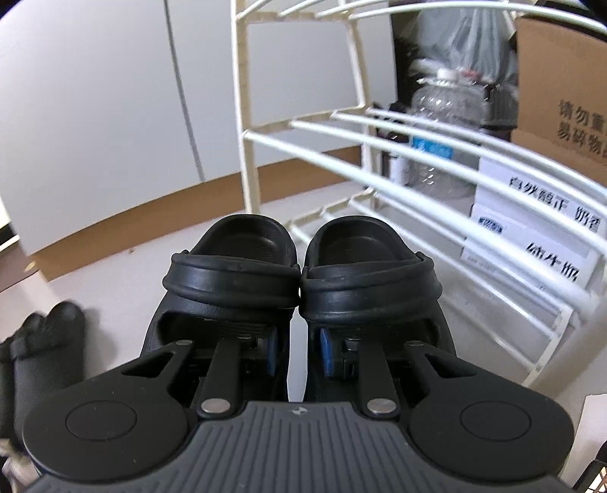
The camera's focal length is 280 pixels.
Give the 3D distance separating the point at (72, 215) and the point at (226, 47). Use cm. Just the number. Answer: 46
Give the 3D distance separating the point at (268, 315) and the point at (239, 93). Use cm. Just the number. Answer: 31
Give the 3D distance separating the point at (246, 77) and the point at (445, 93). Use cm. Just the number. Answer: 43
Need the farther of the point at (226, 47) and the point at (445, 93) from the camera. Answer: point at (445, 93)
Is the point at (101, 60) nearer than 10cm to the camera or not? Reply YES or NO. Answer: NO.
Please report the distance between the lens and the point at (72, 215). Use cm. Just the number. Answer: 44
How far off is the point at (239, 93) from whoever took this picture? Use cm. Just the number. Answer: 30
Which is more close to camera, the point at (246, 77) or the point at (268, 315)? Answer: point at (268, 315)
